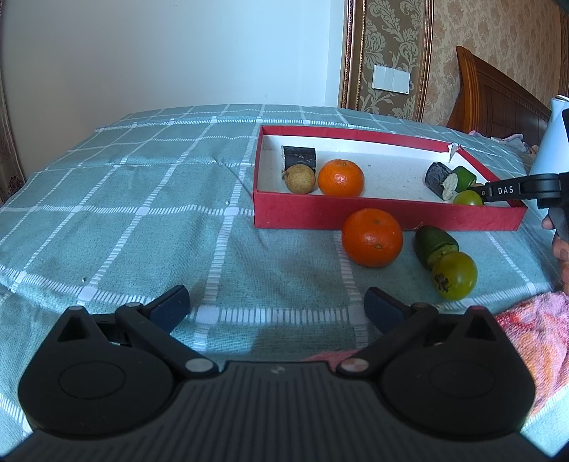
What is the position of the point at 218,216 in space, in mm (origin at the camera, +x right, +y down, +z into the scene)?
(-50, -7, 222)

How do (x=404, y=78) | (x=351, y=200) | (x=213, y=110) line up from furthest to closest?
(x=404, y=78) > (x=213, y=110) > (x=351, y=200)

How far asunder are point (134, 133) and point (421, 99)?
101.0 cm

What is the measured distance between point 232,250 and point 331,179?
0.105 m

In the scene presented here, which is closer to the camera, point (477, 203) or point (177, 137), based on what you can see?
point (477, 203)

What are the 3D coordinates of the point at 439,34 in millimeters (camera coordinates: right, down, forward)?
(689, -808, 743)

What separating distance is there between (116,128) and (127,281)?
18.12 inches

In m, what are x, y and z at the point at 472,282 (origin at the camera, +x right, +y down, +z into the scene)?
(0.129, 0.038, 0.137)

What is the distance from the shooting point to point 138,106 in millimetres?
711

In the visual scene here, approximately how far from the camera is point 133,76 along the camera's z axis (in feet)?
2.130

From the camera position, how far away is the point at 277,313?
0.146m

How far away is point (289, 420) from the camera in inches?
1.66

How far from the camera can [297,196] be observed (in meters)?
0.188

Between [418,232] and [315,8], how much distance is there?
869 mm

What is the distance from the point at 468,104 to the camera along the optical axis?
83.9cm

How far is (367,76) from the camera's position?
2.499ft

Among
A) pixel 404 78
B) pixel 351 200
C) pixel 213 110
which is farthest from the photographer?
pixel 404 78

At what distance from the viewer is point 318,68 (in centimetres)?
79.4

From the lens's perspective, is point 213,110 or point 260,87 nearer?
point 213,110

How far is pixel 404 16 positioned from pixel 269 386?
3.568 ft

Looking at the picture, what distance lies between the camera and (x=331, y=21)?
689 millimetres

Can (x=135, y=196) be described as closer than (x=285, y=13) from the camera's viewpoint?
Yes

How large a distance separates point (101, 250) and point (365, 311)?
7.80 inches
